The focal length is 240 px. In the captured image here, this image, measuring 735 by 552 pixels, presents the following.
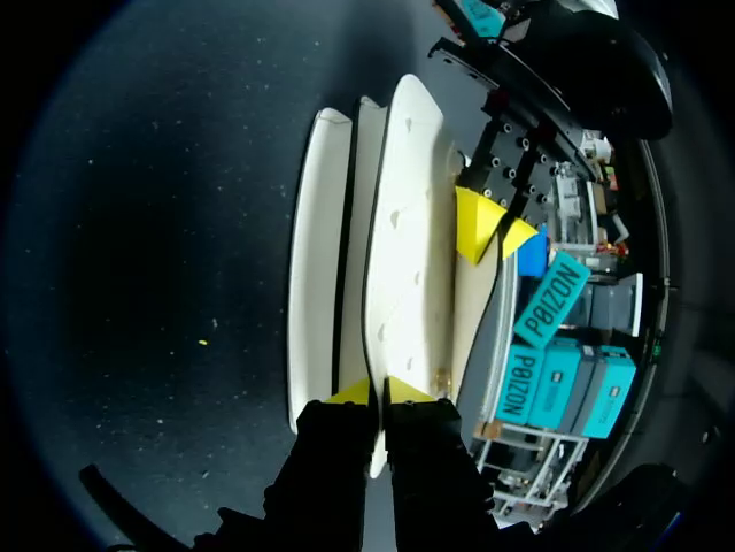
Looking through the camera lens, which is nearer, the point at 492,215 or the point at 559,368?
the point at 492,215

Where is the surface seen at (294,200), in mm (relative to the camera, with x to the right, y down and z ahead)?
(-43, -44, 113)

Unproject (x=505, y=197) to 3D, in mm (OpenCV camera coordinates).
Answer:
(67, -47, 111)

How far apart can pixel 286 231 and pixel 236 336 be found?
2.19 inches

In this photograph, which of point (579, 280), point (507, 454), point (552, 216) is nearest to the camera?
point (579, 280)

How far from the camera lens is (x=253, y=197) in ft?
0.314

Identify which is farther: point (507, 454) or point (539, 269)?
point (507, 454)

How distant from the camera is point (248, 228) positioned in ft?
0.315

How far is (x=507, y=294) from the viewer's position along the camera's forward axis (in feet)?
2.679

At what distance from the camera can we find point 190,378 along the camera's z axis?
7.5 centimetres

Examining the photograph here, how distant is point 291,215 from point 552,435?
3103 millimetres

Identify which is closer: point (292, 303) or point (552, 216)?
point (292, 303)

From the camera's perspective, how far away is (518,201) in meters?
0.119

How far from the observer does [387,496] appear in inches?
8.26

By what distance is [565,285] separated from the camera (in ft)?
2.211

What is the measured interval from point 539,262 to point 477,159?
81.9 centimetres

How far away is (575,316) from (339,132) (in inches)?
50.24

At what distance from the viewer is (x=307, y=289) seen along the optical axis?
0.119 meters

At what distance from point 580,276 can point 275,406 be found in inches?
36.29

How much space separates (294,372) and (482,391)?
520 millimetres

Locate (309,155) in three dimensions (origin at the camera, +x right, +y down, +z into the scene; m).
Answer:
(-0.037, -0.069, 0.112)

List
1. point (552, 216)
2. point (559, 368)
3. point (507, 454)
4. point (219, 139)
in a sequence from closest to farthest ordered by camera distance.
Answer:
1. point (219, 139)
2. point (559, 368)
3. point (552, 216)
4. point (507, 454)

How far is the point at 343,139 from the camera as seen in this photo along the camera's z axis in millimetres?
123
